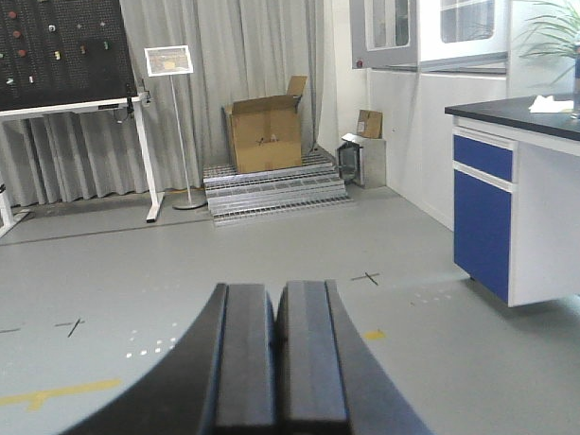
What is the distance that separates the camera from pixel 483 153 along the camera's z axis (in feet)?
5.696

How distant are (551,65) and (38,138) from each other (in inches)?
136.13

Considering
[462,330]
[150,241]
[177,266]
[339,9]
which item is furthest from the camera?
[339,9]

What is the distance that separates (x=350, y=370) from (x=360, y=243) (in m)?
2.534

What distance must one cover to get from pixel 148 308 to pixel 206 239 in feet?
2.617

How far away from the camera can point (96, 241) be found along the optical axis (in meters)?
2.947

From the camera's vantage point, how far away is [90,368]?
67.64 inches

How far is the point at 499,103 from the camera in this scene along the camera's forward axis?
1.839 metres

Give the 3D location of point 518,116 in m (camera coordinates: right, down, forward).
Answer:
(0.738, -0.327, 1.531)

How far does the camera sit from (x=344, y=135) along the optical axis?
3958 mm

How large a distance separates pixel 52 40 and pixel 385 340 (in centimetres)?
259.9

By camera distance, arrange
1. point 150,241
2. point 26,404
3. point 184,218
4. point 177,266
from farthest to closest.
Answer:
point 184,218 > point 150,241 > point 177,266 > point 26,404

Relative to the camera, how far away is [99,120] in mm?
3626

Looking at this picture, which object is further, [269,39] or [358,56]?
[269,39]

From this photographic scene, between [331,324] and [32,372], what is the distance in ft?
6.440

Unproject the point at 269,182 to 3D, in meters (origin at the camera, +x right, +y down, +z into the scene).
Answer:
(-0.149, -0.249, 3.341)

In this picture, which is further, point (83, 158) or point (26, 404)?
point (83, 158)

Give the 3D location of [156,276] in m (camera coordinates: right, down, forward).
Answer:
(-0.686, 0.304, 2.403)

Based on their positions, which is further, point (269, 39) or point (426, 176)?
point (269, 39)

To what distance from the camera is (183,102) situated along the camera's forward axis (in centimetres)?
368.0

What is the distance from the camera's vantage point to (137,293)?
2.234 m

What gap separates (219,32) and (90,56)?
44.82 inches

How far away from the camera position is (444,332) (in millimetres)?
1763
